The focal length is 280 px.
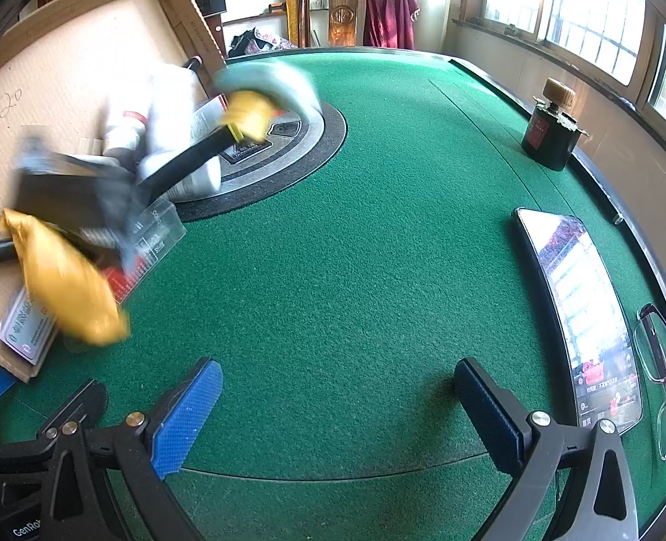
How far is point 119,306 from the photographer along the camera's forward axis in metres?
0.130

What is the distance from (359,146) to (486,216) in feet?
0.371

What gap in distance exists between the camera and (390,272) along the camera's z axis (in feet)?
0.460

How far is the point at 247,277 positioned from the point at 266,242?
0.024 metres

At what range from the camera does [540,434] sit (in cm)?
5.2

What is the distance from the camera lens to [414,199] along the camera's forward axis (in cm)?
17.2

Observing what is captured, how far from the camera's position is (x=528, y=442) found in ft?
0.171

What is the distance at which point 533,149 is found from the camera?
21.3 cm

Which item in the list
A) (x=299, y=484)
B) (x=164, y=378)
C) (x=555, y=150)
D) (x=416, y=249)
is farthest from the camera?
(x=555, y=150)

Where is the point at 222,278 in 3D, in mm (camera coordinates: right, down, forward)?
(-59, 4, 140)

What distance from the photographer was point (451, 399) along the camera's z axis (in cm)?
10.3

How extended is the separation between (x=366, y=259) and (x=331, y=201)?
50mm

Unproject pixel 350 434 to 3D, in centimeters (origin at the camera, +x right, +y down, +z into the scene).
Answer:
(0.7, 6.5, 9.7)

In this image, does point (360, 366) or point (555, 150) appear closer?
point (360, 366)

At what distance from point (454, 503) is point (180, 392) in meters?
0.115

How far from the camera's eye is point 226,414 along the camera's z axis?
10.1 centimetres

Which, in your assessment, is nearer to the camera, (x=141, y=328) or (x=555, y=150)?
(x=141, y=328)

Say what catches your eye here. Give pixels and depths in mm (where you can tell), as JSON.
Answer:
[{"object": "clear packet", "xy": [154, 236]}, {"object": "phone", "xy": [579, 308]}, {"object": "yellow pouch", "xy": [66, 281]}, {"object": "table", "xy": [386, 267], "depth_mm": 142}, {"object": "wooden cap", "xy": [559, 92]}, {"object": "cardboard tray", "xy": [66, 78]}]
